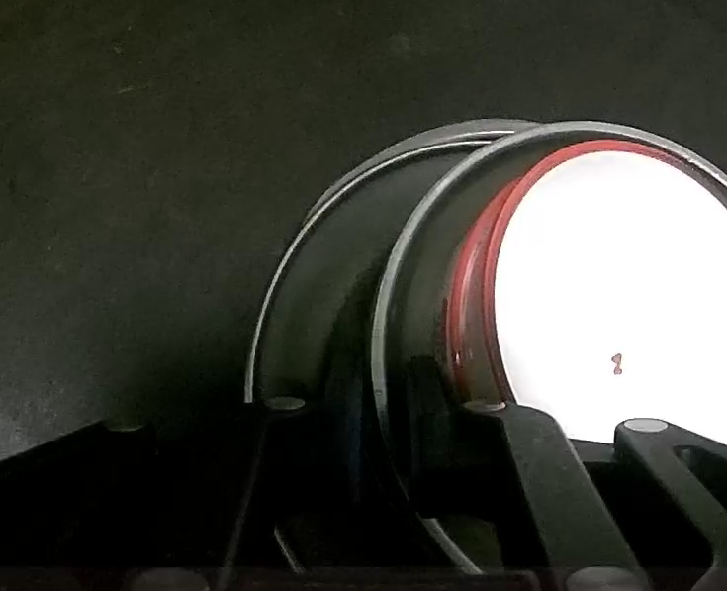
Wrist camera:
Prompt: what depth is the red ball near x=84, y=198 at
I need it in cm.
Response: not in view

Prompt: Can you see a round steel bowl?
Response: yes

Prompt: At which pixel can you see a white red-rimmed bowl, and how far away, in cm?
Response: x=636, y=297, 15.8 centimeters

